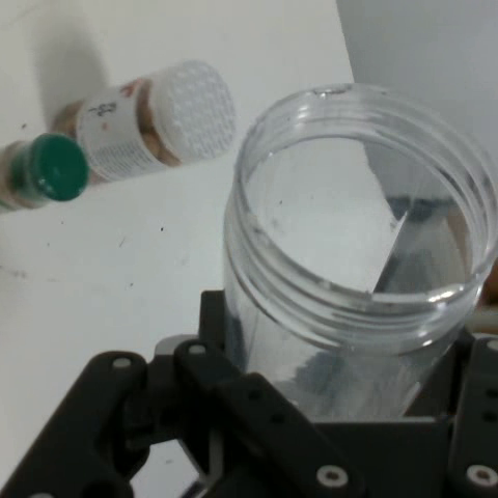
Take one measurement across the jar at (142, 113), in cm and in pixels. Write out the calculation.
Physical size: about 5.9 cm
Endpoints: (131, 81), (162, 169)
Size in the image = sqrt((162 - 131)^2 + (169 - 81)^2) = 93 px
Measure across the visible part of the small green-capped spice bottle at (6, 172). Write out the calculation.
Physical size: about 3.4 cm
Endpoints: (1, 148), (15, 210)
Size in the image = sqrt((15 - 1)^2 + (210 - 148)^2) = 64 px
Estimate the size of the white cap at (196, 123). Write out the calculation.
Physical size: about 5.9 cm
Endpoints: (177, 65), (208, 157)
Size in the image = sqrt((208 - 177)^2 + (157 - 65)^2) = 97 px
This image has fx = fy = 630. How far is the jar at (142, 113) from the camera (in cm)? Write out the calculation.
Distance from the camera = focal length * physical size / size in the image = 630 * 5.9 / 93 = 40.0 cm
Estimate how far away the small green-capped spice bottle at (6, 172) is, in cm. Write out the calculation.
Distance from the camera = focal length * physical size / size in the image = 630 * 3.4 / 64 = 33.5 cm
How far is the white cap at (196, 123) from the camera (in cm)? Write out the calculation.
Distance from the camera = focal length * physical size / size in the image = 630 * 5.9 / 97 = 38.3 cm
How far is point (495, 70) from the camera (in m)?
0.884
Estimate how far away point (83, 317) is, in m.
0.458
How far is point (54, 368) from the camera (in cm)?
43.6
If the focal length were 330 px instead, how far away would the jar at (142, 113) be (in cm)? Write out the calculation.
Distance from the camera = focal length * physical size / size in the image = 330 * 5.9 / 93 = 20.9 cm
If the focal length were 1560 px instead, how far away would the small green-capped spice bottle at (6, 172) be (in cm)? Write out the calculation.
Distance from the camera = focal length * physical size / size in the image = 1560 * 3.4 / 64 = 82.9 cm
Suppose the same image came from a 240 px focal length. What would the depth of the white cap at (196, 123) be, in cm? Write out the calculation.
Distance from the camera = focal length * physical size / size in the image = 240 * 5.9 / 97 = 14.6 cm
